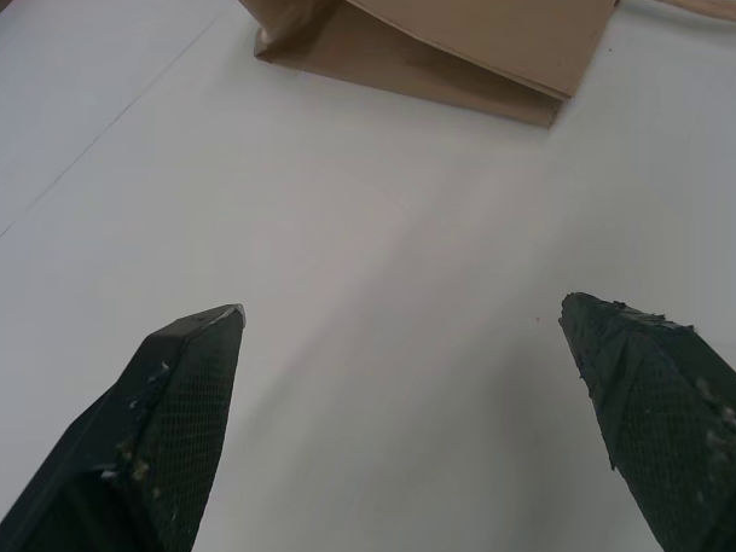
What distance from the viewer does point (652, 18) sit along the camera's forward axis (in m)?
0.171

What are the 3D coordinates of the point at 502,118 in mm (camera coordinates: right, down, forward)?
(51, -60, 181)

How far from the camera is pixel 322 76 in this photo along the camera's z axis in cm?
22.6

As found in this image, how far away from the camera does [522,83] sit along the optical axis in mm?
177

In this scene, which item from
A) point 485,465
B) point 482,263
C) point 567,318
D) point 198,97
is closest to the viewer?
point 567,318

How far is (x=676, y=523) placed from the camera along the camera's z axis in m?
0.066

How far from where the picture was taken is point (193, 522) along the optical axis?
0.072 m

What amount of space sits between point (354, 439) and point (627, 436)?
8.7 centimetres

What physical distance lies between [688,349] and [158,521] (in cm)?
7.7

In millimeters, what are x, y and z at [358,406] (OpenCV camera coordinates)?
(-3, 42, 152)

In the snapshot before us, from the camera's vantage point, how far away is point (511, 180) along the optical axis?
6.61 inches

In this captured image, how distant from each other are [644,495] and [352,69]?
20.4cm

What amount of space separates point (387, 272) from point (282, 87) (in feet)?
0.400

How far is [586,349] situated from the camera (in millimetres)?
91

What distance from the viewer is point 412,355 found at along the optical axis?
0.154 meters

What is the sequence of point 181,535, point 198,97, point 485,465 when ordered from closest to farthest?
point 181,535, point 485,465, point 198,97

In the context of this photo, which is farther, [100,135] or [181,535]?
[100,135]

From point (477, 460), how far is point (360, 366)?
0.048 metres

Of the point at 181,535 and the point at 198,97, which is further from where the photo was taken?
the point at 198,97

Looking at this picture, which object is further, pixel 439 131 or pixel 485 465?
pixel 439 131

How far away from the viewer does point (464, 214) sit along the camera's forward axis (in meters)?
0.170

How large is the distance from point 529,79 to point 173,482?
173 millimetres

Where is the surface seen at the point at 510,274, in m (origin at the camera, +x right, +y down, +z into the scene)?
(0.046, 0.000, 0.155)
